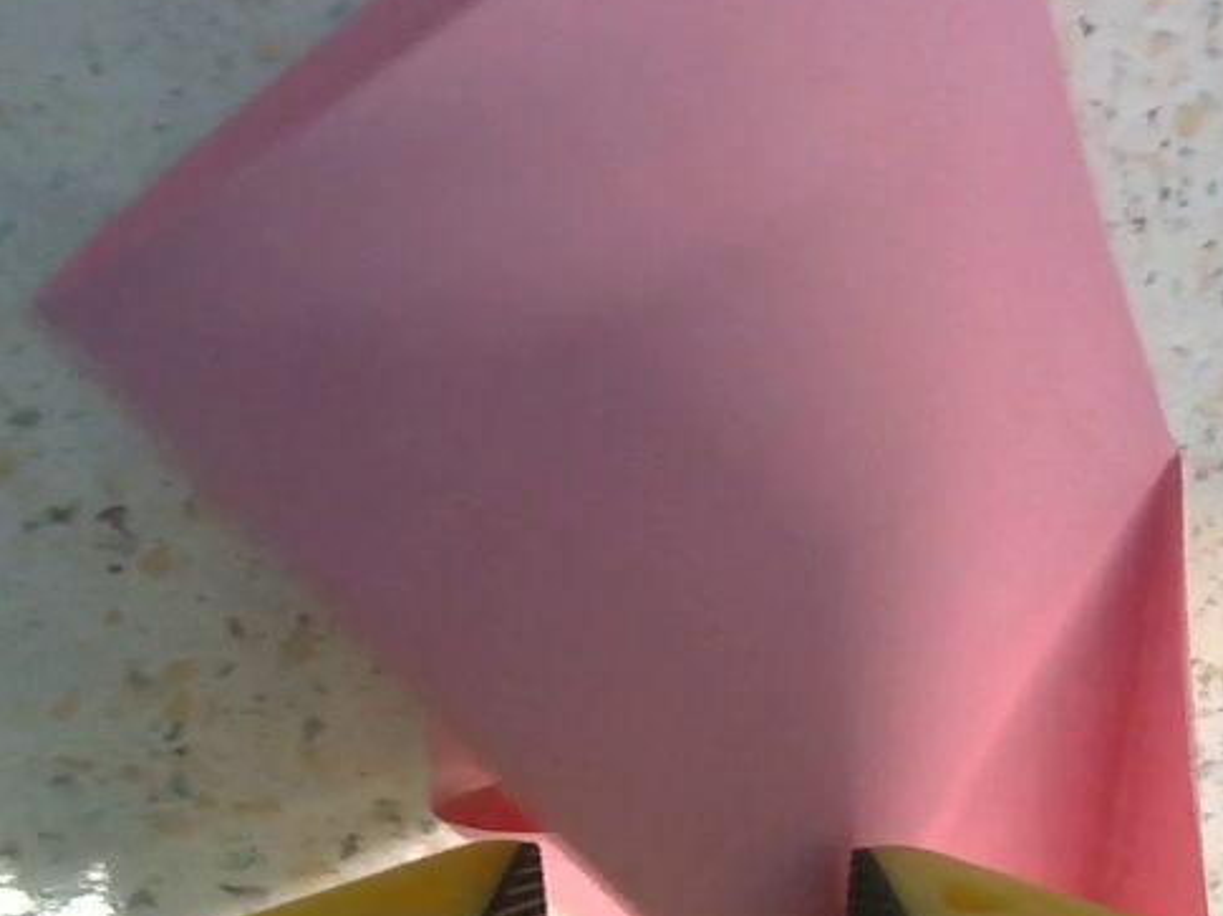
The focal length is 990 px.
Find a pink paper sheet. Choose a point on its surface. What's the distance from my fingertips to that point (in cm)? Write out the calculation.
Where the fingertips would meet: pixel (696, 889), depth: about 9.3 cm
Pink paper sheet: pixel (641, 316), depth: about 9.4 cm
Forward = object depth - fingertip depth = 9.4 - 9.3 = 0.1 cm
Right of the fingertips: about -0.5 cm
Down from the fingertips: about -5.4 cm
Total distance = sqrt(forward^2 + right^2 + down^2) = sqrt(0.1^2 + (-0.5)^2 + (-5.4)^2) = 5.4 cm
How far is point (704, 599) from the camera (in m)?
0.101
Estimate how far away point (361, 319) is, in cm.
8.3
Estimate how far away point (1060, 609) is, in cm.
13.0
